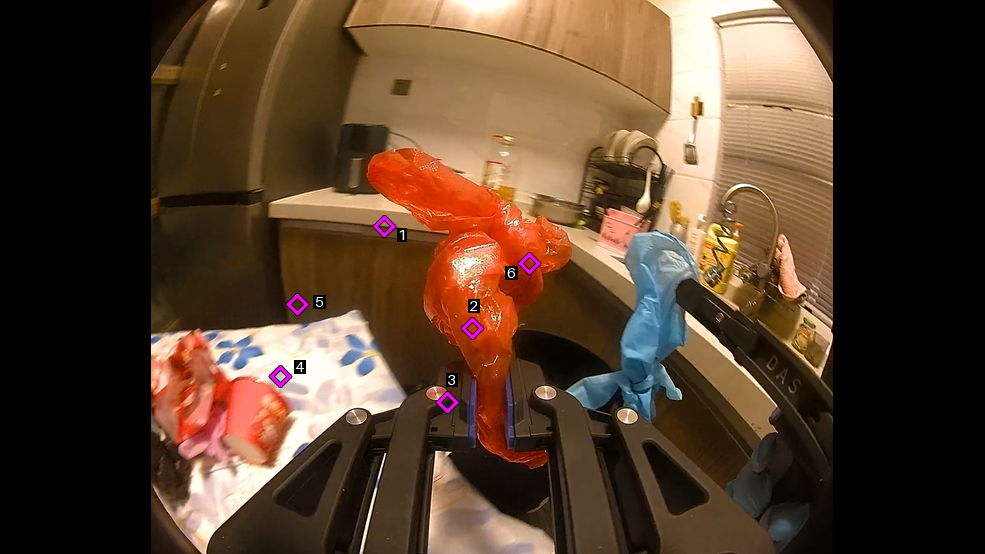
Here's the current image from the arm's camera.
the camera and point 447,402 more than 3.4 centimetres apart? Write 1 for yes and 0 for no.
1
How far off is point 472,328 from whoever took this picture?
8.9 centimetres
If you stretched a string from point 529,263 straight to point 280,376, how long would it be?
38.6 centimetres
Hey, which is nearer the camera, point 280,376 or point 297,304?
point 280,376
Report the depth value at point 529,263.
11.1 centimetres
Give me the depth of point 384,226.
71.4 centimetres
